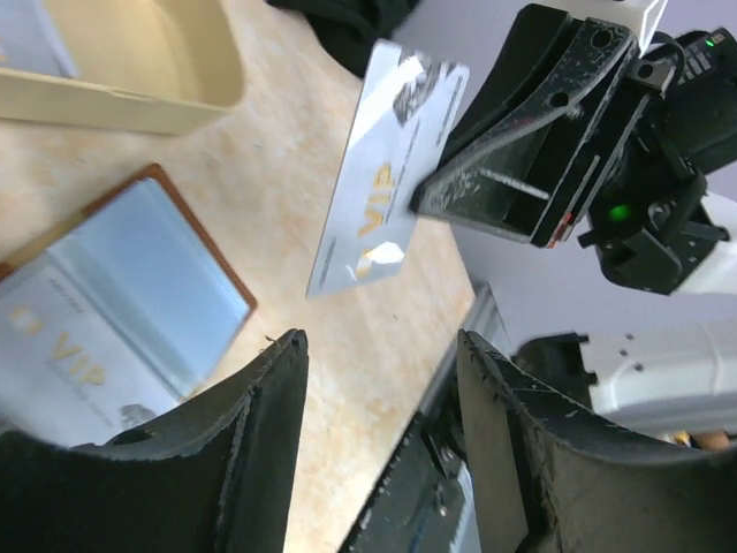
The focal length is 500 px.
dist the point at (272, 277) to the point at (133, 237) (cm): 11.7
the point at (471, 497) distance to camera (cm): 52.9
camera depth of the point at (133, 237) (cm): 24.3
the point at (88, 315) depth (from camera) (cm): 21.3
